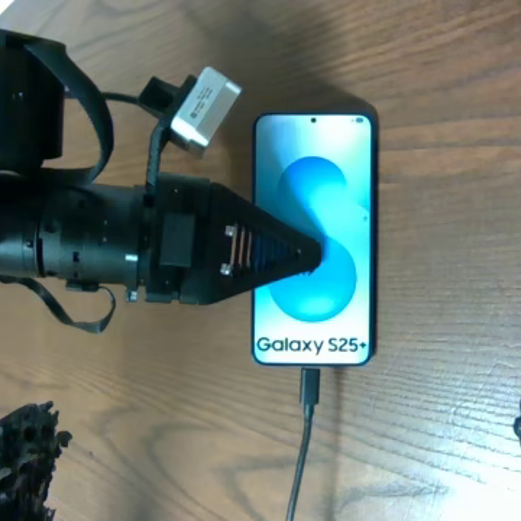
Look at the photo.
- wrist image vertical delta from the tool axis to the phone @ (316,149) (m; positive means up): 0.011
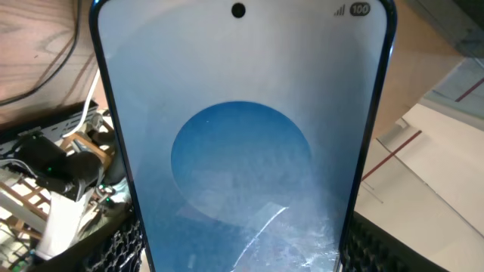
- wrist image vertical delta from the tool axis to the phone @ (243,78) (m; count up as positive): 0.057
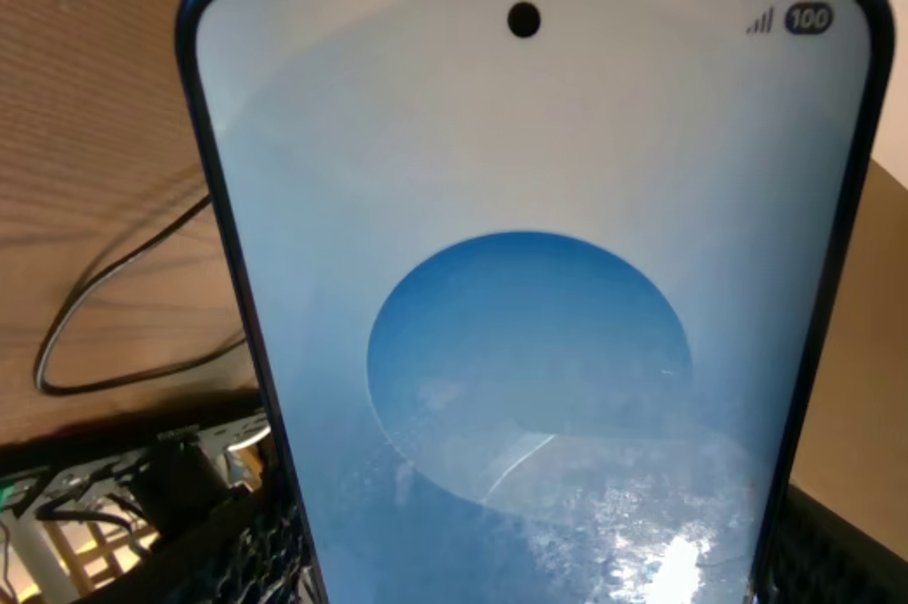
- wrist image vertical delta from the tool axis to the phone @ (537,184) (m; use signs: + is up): 0.057
